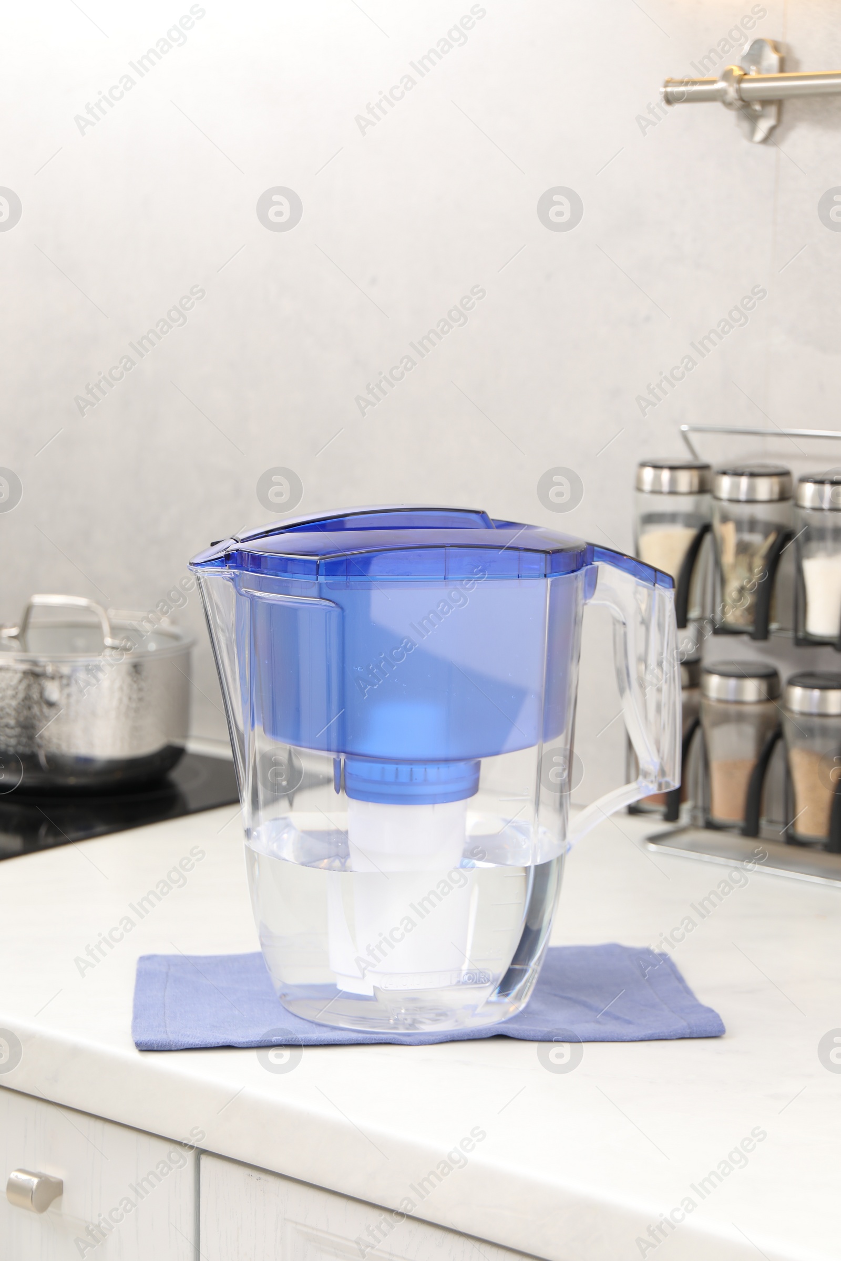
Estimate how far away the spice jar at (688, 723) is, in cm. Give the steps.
Endpoints: (691, 660), (666, 821)
Physical size: about 9.5 cm
Size in pixels = sqrt((691 - 666)^2 + (821 - 660)^2) = 163 px
Focal length: about 3160 px
Distance = focal length * physical size / size in pixels = 3160 * 9.5 / 163 = 184.2 cm
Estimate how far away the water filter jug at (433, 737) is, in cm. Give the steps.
Endpoints: (433, 509), (433, 1030)
Physical size: about 24.4 cm
Size in pixels = 1030 - 509 = 521 px
Distance = focal length * physical size / size in pixels = 3160 * 24.4 / 521 = 148.0 cm
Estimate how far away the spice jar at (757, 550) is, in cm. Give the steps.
Endpoints: (753, 463), (753, 638)
Physical size: about 9.9 cm
Size in pixels = 638 - 463 = 175 px
Distance = focal length * physical size / size in pixels = 3160 * 9.9 / 175 = 178.8 cm
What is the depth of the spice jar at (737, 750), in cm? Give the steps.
Endpoints: (739, 661), (739, 825)
Physical size: about 9.3 cm
Size in pixels = 825 - 661 = 164 px
Distance = focal length * physical size / size in pixels = 3160 * 9.3 / 164 = 179.2 cm
